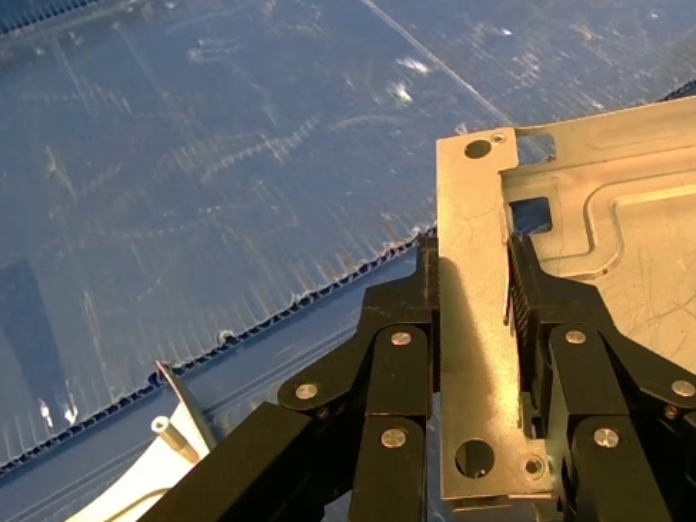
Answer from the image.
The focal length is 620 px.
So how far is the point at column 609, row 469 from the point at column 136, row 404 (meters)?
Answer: Around 0.142 m, point to point.
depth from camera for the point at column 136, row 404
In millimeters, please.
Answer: Looks like 186 mm.
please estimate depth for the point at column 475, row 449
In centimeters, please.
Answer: Around 12.9 cm.
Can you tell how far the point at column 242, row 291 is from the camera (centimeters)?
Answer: Approximately 20.3 cm.
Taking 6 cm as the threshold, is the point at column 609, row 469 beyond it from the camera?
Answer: Yes
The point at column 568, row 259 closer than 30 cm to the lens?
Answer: Yes
